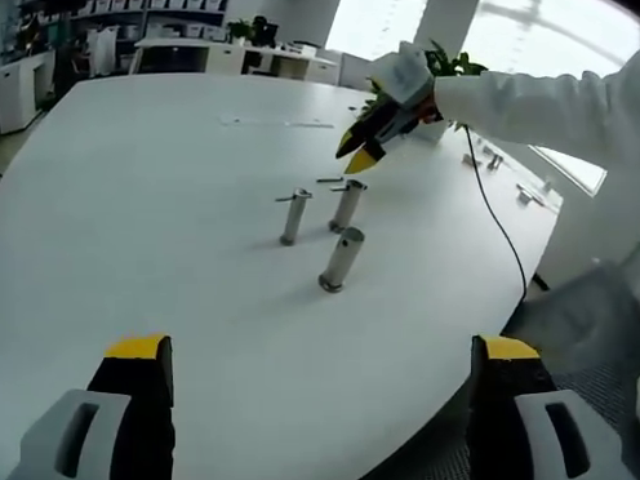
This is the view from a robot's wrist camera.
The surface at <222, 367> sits 0.176 m from the camera.
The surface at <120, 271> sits 0.199 m from the camera.
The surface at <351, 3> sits 2.944 m from the camera.
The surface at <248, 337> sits 0.201 m from the camera.
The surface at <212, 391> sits 0.159 m from the camera.
